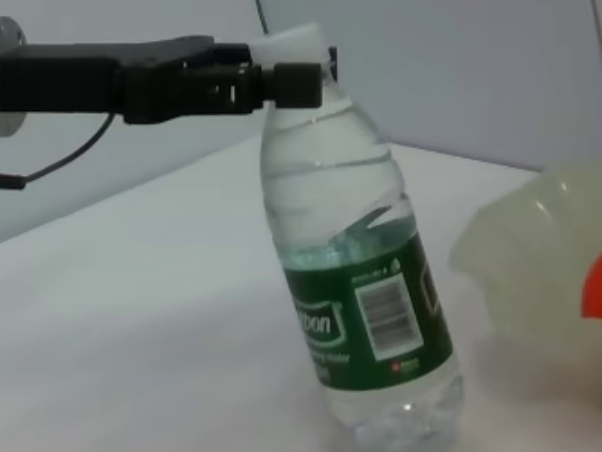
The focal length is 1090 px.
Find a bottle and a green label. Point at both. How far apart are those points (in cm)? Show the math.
Bottle: at (341, 218), depth ≈ 44.5 cm
Green label: at (373, 326), depth ≈ 44.5 cm
Difference in the image plane ≈ 4.6 cm
Depth difference = 44.5 - 44.5 = 0.0 cm
Straight-line distance = √(difference in the image plane² + depth difference²) = √(4.6² + 0.0²) = 4.6 cm
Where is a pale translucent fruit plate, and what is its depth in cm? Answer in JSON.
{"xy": [530, 245], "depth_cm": 57.0}
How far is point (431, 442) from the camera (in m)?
0.463
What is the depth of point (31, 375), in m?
0.676
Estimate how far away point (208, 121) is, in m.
1.027
